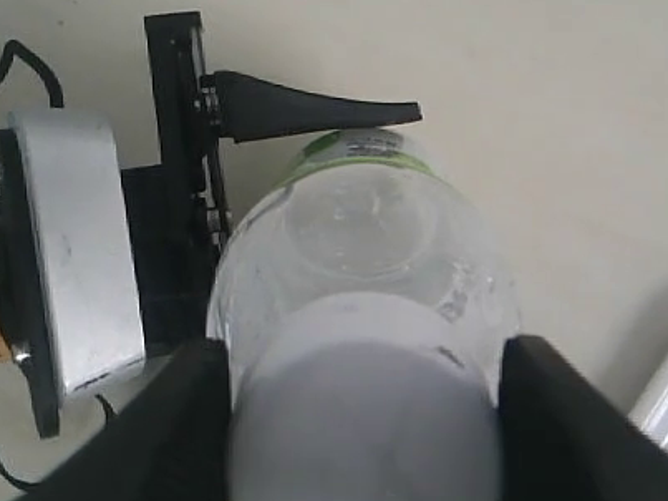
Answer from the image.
the spot at [292, 493] camera distance (cm) ... 8.0
the spot at [143, 244] camera range (cm) ... 26.3
estimated depth of the spot at [421, 485] (cm) ... 8.1
estimated depth of the spot at [78, 62] (cm) ... 36.9
the spot at [635, 279] distance from viewpoint (cm) ... 31.7
